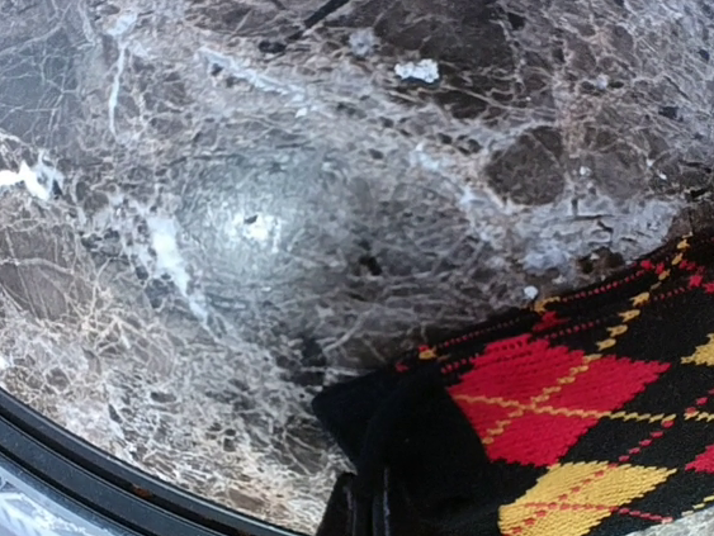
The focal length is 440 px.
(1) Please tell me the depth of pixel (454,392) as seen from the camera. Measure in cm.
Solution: 8.3cm
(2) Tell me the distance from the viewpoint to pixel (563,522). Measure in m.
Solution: 0.091m
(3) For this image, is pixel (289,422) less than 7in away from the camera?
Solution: yes
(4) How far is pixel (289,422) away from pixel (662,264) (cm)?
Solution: 9.8cm
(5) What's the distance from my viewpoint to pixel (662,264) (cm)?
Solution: 8.0cm
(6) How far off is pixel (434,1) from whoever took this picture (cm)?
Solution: 6.9cm
